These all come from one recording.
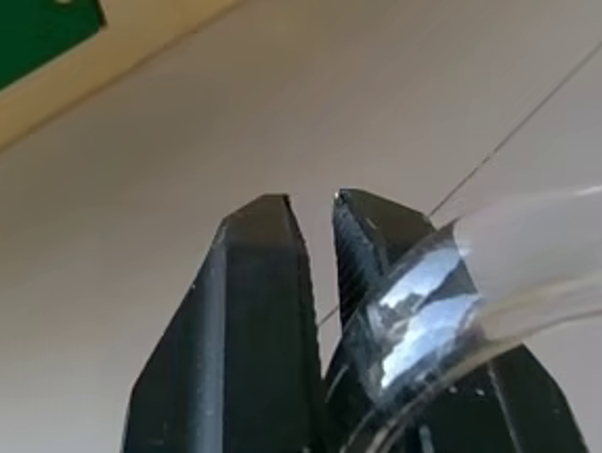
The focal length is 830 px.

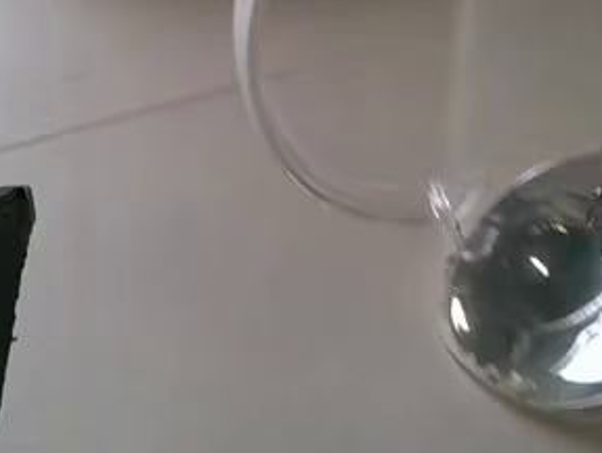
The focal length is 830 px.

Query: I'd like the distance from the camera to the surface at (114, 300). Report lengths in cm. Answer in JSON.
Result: {"estimate_cm": 17.7}
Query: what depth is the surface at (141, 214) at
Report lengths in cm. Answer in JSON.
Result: {"estimate_cm": 20.0}
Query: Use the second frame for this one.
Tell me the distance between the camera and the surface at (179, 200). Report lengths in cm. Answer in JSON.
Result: {"estimate_cm": 20.4}
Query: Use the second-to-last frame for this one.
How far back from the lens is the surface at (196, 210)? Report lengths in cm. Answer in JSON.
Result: {"estimate_cm": 23.4}
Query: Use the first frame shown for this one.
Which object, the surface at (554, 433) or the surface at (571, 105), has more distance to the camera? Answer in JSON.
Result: {"estimate": "surface at (571, 105)"}
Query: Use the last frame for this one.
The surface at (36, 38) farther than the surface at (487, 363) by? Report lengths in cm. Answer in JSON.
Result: {"estimate_cm": 11.8}
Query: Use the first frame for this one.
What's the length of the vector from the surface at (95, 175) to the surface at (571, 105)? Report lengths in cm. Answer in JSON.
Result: {"estimate_cm": 14.0}
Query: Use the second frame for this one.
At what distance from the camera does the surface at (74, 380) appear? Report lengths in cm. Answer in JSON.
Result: {"estimate_cm": 16.1}
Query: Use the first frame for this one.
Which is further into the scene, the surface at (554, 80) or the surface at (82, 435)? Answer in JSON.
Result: {"estimate": "surface at (554, 80)"}
